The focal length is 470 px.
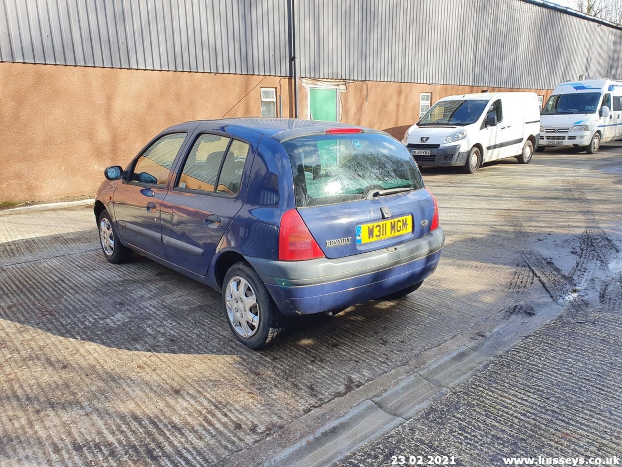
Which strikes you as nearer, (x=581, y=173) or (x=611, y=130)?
(x=581, y=173)

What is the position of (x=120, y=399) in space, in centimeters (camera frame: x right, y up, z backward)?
(-120, -105, -296)

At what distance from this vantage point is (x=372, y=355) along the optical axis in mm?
3467

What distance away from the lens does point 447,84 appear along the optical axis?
1883 cm

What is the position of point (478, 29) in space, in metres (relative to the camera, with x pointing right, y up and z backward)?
(7.01, 8.52, -19.64)

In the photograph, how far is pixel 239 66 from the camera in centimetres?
1203

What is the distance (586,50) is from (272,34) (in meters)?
22.7

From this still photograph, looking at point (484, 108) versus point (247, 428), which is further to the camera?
point (484, 108)

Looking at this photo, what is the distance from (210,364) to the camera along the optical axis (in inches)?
133

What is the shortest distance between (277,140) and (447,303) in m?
2.24

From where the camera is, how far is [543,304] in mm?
4375

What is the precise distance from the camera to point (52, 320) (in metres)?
4.09

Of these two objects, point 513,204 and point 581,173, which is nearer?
point 513,204

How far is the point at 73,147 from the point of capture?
9789 mm

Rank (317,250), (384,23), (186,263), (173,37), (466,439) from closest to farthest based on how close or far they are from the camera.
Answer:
1. (466,439)
2. (317,250)
3. (186,263)
4. (173,37)
5. (384,23)

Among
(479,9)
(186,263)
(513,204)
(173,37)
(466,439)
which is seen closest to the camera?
(466,439)

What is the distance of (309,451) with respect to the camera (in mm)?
2514

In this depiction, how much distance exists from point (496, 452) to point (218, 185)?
2647 millimetres

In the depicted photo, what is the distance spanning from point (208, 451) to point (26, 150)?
8.84 m

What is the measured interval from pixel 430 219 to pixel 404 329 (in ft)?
3.11

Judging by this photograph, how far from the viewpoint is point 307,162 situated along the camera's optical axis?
11.1 feet

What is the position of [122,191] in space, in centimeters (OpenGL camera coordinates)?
(-201, 45, -502)

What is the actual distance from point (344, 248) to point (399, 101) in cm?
1458
